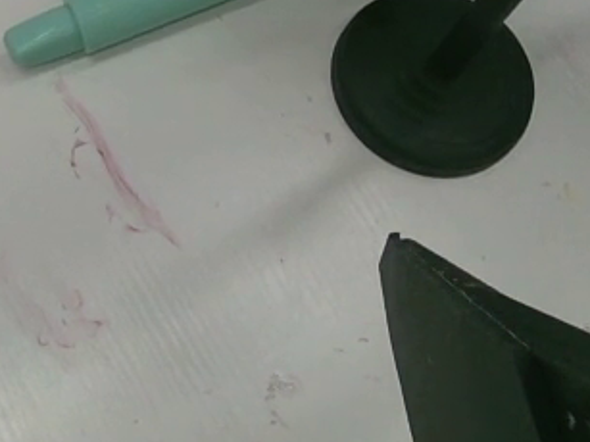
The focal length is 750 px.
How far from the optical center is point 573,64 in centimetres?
44.6

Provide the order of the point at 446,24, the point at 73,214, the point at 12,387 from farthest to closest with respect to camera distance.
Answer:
the point at 446,24, the point at 73,214, the point at 12,387

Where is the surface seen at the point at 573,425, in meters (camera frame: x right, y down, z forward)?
(0.028, 0.020, 0.081)

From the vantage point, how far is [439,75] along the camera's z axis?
0.40 m

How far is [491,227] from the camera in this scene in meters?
0.40

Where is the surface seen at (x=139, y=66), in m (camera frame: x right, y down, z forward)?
(-0.082, -0.081, 0.386)

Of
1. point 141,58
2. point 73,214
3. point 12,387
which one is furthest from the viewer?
point 141,58

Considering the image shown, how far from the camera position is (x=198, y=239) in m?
0.36

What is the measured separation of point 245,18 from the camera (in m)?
0.41

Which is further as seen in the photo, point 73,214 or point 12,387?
point 73,214

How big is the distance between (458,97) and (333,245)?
10.4 cm

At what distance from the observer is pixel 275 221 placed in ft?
1.24

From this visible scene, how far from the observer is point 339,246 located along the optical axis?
0.38m

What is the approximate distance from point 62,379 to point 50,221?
0.07m

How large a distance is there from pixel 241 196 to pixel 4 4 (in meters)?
0.16

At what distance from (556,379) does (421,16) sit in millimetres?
357

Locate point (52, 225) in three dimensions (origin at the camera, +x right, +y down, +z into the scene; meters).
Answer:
(-0.116, 0.003, 0.351)

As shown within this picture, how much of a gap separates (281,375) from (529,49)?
0.24 metres

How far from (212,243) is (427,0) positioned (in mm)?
184

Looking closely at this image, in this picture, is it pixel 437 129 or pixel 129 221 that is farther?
pixel 437 129

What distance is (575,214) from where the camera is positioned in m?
0.41

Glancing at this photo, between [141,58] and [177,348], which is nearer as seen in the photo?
[177,348]

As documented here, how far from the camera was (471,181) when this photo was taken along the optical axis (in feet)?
1.34
